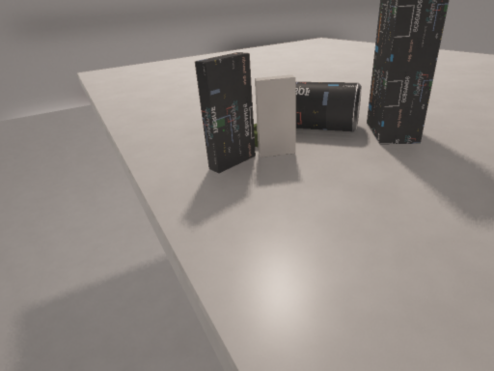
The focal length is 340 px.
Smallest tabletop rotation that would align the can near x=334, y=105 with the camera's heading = 68 degrees
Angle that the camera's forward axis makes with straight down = 61 degrees
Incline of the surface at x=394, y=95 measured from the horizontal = 90 degrees
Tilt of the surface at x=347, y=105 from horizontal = 70 degrees
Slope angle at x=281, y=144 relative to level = 90 degrees
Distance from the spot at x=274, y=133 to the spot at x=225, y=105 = 3 inches
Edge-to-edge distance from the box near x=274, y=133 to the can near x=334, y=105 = 2 inches
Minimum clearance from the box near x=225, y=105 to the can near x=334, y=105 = 3 inches
